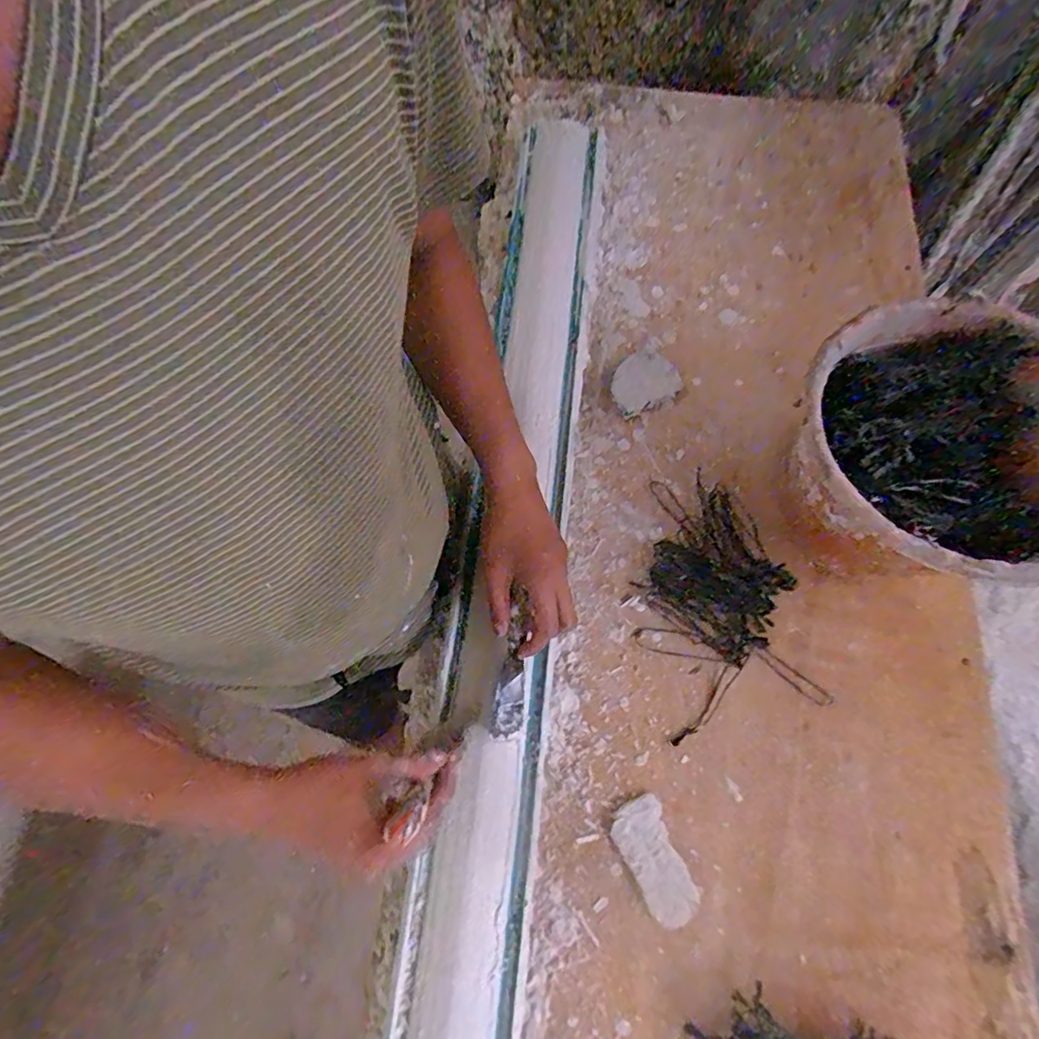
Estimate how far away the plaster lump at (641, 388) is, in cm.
69.5
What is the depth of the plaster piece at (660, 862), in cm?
53.1
